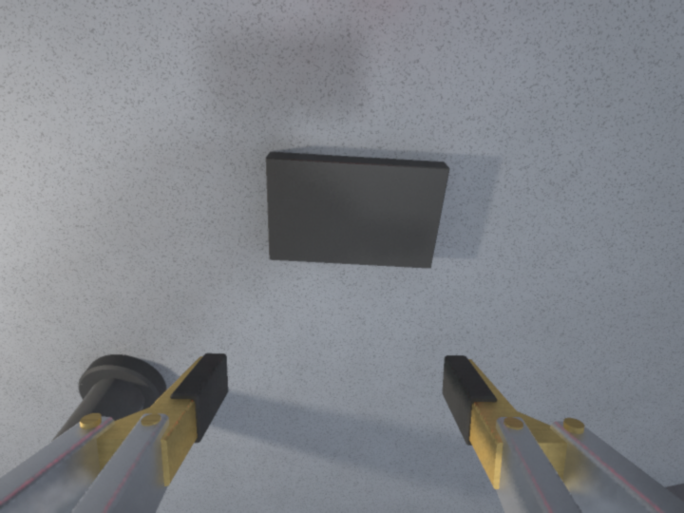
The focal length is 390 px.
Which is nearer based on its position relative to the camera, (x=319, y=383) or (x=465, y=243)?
(x=465, y=243)

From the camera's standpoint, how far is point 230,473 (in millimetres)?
530

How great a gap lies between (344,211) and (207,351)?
0.755 feet

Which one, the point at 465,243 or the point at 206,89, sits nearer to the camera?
the point at 206,89

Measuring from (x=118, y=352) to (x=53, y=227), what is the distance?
152mm

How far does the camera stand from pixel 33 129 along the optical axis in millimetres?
317

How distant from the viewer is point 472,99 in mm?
304

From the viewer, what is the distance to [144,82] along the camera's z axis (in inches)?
11.81

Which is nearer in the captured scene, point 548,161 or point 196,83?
point 196,83

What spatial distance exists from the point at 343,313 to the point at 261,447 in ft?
0.79

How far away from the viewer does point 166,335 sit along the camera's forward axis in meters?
0.42

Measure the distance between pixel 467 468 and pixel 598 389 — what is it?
0.644ft

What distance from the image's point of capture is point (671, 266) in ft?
1.22

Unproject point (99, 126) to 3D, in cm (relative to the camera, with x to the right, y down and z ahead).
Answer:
(-19.7, -10.5, 31.6)

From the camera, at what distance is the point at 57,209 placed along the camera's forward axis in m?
0.35

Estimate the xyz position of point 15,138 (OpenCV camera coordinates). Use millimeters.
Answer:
(-269, -98, 321)

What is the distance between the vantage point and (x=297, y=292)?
0.39 m

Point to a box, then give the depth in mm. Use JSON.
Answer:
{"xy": [353, 209], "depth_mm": 324}
